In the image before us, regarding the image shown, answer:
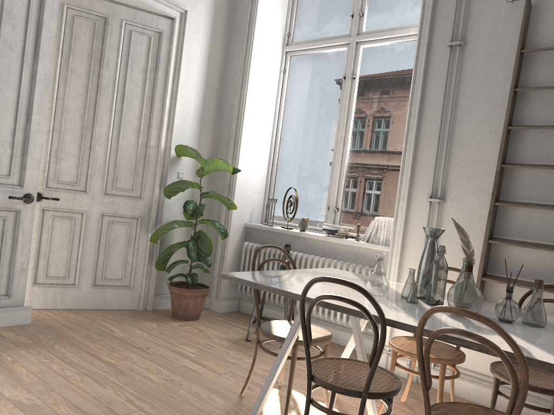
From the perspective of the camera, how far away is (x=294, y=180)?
5.08 meters

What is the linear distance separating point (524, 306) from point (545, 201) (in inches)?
27.5

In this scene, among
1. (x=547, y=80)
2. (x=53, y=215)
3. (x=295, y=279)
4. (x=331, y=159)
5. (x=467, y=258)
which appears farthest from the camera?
(x=331, y=159)

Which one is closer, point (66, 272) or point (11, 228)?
point (11, 228)

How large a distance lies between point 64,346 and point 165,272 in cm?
150

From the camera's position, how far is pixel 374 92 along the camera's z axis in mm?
4541

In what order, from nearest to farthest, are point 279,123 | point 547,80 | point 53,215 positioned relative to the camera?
point 547,80 → point 53,215 → point 279,123

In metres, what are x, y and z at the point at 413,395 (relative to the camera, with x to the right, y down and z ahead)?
(0.93, 1.26, 3.27)

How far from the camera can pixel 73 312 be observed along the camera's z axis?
426 cm

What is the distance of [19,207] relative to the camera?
3692mm

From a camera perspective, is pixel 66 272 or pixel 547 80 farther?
pixel 66 272

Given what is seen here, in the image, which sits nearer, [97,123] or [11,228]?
[11,228]

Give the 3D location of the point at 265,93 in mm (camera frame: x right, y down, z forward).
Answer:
(-118, -1258, 5112)

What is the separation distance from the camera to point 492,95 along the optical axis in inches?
133

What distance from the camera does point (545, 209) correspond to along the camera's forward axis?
9.90 ft

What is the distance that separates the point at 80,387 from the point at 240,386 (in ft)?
3.13

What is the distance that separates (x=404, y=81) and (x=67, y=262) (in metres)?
3.46

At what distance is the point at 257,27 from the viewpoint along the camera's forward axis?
193 inches

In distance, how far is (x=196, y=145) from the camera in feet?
16.2

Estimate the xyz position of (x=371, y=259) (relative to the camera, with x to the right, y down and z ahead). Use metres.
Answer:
(0.83, 0.42, 4.18)

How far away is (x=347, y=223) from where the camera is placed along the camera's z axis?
4633 millimetres

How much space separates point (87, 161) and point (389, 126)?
2768 mm

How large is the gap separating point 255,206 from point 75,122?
1.95 m
